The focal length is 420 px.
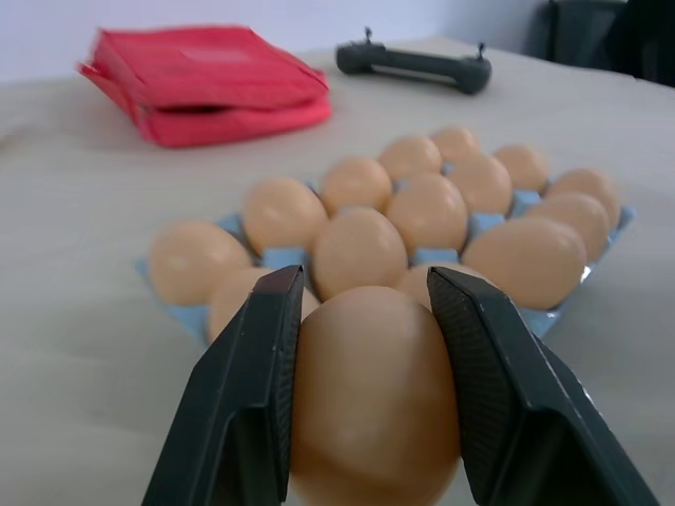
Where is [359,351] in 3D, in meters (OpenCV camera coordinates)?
(0.004, 0.019, 0.080)

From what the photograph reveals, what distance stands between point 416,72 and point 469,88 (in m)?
0.072

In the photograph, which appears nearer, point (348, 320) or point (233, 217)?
point (348, 320)

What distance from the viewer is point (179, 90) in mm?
358

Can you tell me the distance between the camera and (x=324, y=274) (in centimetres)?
18.1

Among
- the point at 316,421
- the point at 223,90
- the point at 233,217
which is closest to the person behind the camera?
the point at 316,421

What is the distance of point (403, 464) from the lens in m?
0.071

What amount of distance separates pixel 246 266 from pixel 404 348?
0.390 feet

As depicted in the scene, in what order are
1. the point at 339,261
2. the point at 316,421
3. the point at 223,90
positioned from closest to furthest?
the point at 316,421, the point at 339,261, the point at 223,90

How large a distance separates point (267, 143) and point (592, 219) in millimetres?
291

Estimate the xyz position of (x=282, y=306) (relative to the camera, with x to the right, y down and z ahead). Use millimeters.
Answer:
(-10, 9, 75)

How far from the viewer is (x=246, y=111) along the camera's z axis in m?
0.379

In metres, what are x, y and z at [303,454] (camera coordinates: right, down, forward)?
(-0.006, 0.036, 0.073)

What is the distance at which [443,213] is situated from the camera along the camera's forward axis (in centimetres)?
19.7

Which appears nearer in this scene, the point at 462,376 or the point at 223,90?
the point at 462,376

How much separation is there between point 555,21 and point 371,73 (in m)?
0.734

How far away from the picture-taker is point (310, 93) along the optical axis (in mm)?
402

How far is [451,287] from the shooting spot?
0.280 ft

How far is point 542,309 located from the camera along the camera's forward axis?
181 mm

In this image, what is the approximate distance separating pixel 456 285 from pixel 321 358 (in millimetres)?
31

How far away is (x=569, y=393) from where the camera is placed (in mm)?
62

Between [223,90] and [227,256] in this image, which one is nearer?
[227,256]
